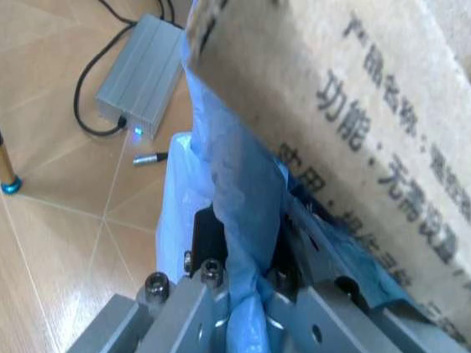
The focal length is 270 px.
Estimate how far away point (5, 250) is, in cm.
48.0
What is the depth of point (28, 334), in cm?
44.1
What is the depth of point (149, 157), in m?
0.589
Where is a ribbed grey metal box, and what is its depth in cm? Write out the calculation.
Pixel: (135, 91)
Opposite edges: (125, 116), (165, 22)
Span in the image = sqrt((165 - 125)^2 + (116 - 22)^2) = 102 px
Physical span: about 24.2 cm
Depth = focal length * physical span / span in the image = 270 * 24.2 / 102 = 64.1 cm
